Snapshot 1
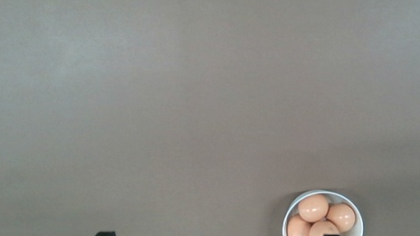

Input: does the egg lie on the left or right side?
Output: right
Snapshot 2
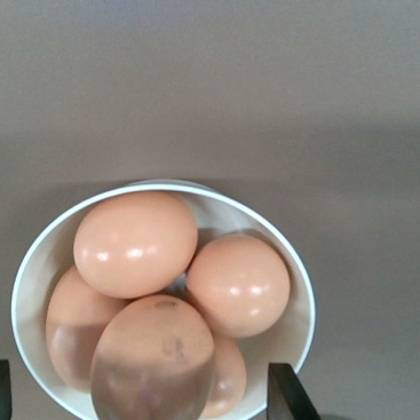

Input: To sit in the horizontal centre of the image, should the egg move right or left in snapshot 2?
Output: right
